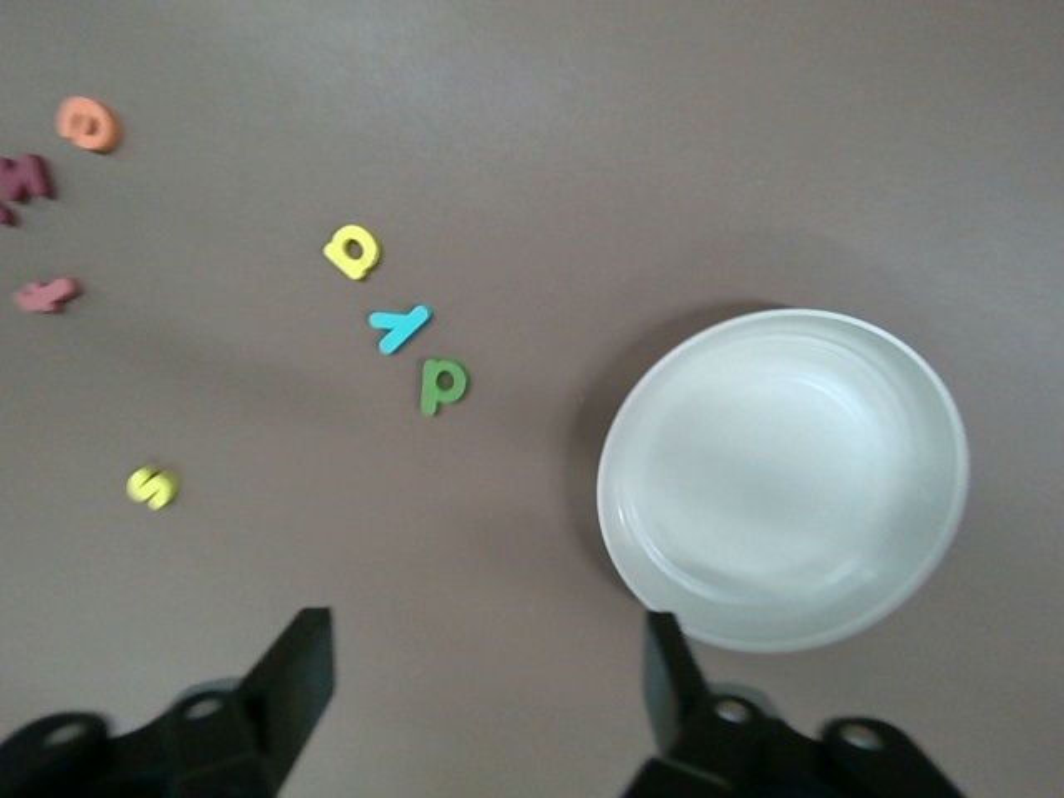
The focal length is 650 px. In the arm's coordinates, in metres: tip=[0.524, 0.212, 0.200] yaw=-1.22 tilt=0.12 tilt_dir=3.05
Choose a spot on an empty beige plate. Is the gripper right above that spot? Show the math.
Empty beige plate: pixel (783, 481)
Going straight down, the gripper lands at: (532, 421)
Error right in the image ~ 0.145 m
Error up in the image ~ -0.035 m
Image right, in the arm's axes = (cos(yaw), sin(yaw)) = (cos(-1.22), sin(-1.22)) = (0.344, -0.939)
Image up, in the arm's axes = (-sin(yaw), cos(yaw)) = (0.939, 0.344)
Move = error right * image right + error up * image up = 0.145 * (0.344, -0.939) + (-0.035) * (0.939, 0.344) = (0.017, -0.148) m
Goal = tip + move = (0.524, 0.212) + (0.017, -0.148) = (0.541, 0.064) m
Length of the move = sqrt(0.017**2 + (-0.148)**2) = 0.149 m
Lined up (within 0.02 m)? 0.149 >= 0.02, so no
